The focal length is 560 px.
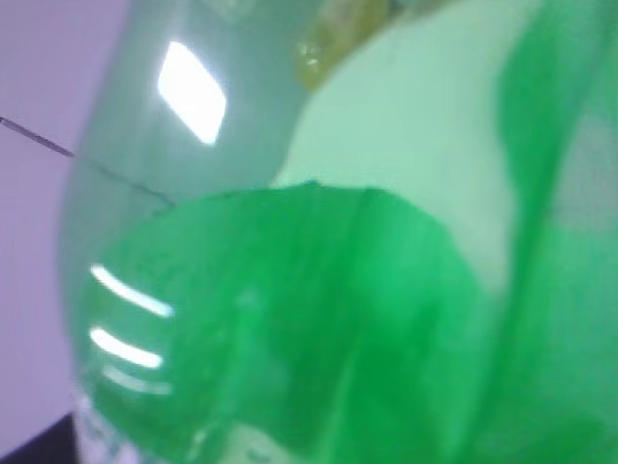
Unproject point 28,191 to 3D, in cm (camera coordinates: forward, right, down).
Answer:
(38.7, -19.4, -2.8)

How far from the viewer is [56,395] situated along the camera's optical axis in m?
0.430

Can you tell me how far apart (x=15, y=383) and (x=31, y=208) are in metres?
0.139

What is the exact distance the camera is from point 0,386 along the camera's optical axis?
16.67 inches

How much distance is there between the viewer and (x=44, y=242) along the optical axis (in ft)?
1.291

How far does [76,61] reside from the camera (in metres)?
0.376

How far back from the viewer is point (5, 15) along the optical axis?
363mm

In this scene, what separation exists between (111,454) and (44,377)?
39.8cm

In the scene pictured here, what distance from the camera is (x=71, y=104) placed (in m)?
0.379

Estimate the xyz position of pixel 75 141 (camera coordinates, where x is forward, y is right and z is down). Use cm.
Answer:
(38.5, -16.1, -6.3)

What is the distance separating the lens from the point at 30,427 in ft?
1.402

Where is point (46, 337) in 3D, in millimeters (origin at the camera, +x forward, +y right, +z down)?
(417, -195, 79)

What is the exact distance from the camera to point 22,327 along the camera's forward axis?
16.28 inches

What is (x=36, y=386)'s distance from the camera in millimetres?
428
